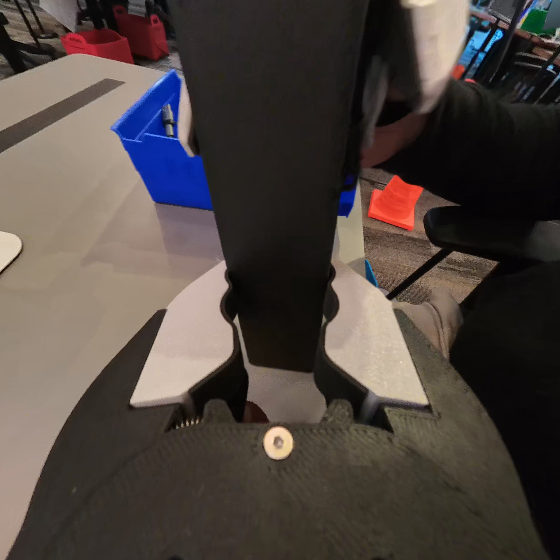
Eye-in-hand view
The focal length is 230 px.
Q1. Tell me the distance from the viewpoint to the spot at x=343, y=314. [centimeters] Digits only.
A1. 8.7

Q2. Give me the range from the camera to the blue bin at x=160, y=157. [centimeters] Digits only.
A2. 27.7

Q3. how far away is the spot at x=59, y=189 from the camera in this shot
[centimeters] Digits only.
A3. 33.3

